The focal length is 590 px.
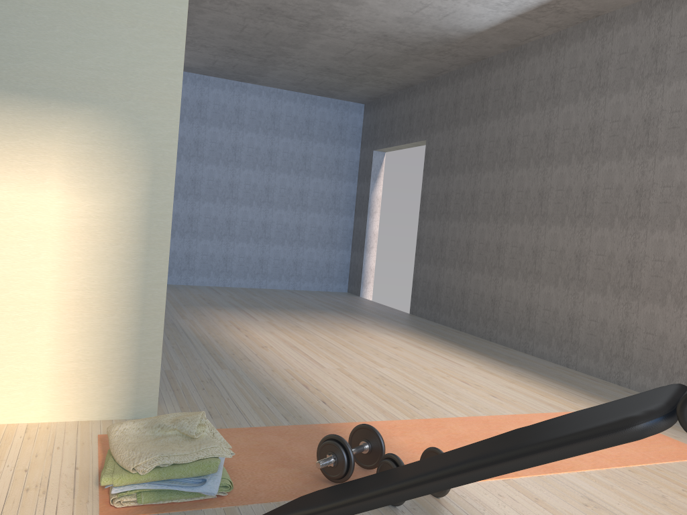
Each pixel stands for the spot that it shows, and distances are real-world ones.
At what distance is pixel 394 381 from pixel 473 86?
12.0 feet

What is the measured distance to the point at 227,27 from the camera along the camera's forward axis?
573 cm

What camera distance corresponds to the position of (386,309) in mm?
7269

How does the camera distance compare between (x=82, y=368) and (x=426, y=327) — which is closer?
(x=82, y=368)

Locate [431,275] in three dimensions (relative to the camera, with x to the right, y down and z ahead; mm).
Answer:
(988, 207, 6666)

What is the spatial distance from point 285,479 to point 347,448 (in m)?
0.27

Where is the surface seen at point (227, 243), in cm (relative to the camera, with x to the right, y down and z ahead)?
(-157, -19, 807)

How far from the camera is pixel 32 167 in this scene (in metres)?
2.45

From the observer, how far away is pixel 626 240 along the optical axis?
4266mm

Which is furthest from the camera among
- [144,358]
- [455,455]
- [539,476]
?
[144,358]

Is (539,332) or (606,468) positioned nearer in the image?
(606,468)

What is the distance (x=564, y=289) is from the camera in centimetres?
479

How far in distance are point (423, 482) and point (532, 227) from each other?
4296 millimetres

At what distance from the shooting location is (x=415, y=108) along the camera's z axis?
725 centimetres

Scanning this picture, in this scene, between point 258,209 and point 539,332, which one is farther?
point 258,209

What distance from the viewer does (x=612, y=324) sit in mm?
4338

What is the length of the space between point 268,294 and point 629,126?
4.81m

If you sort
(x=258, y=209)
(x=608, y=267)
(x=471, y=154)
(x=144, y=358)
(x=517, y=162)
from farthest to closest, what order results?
1. (x=258, y=209)
2. (x=471, y=154)
3. (x=517, y=162)
4. (x=608, y=267)
5. (x=144, y=358)

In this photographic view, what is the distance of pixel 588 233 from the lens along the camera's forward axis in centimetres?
460

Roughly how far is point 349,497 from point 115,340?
5.38 feet

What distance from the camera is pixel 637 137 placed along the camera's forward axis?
4.24 metres

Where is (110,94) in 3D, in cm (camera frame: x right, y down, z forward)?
(-99, -70, 254)

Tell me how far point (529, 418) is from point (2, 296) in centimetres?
264
